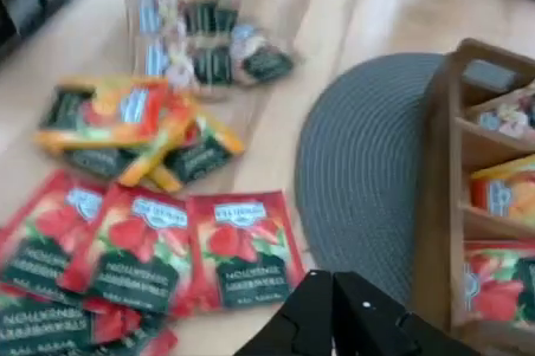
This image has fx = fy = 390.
depth from camera for the red sachet at pixel 245,252
No need to be exact.
230mm.
Let's figure out how wide the red sachet at pixel 245,252 is. No need to be exact.
63mm.
